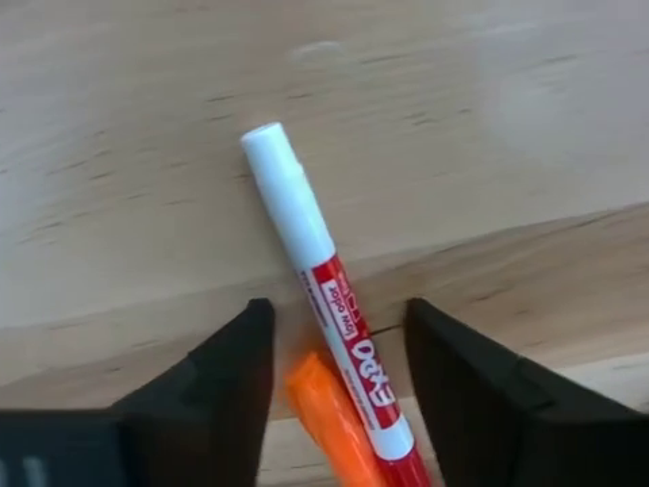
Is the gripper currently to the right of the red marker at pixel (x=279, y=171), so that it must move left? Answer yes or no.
yes
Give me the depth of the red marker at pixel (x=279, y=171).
about 2.9 inches
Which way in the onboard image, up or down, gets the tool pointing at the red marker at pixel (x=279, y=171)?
up
